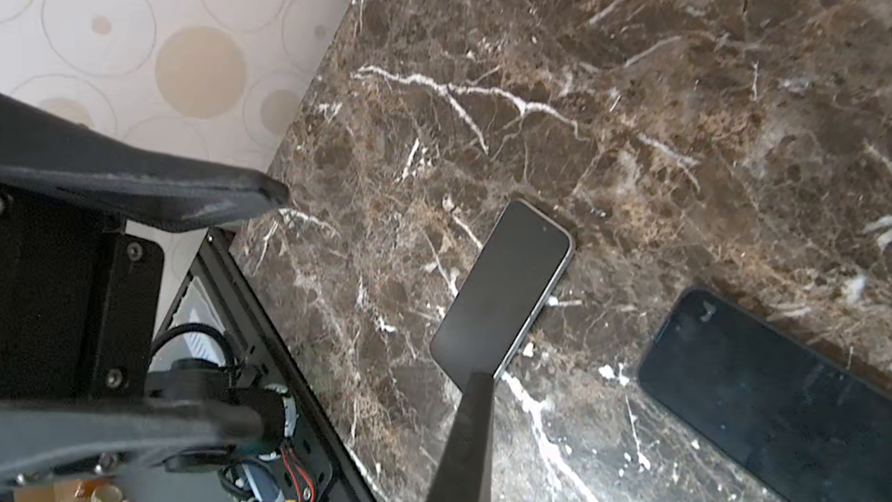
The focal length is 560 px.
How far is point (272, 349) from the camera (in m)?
0.622
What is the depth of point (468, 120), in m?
0.507
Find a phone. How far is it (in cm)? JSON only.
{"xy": [857, 462], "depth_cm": 27.9}
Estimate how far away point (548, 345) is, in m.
0.410
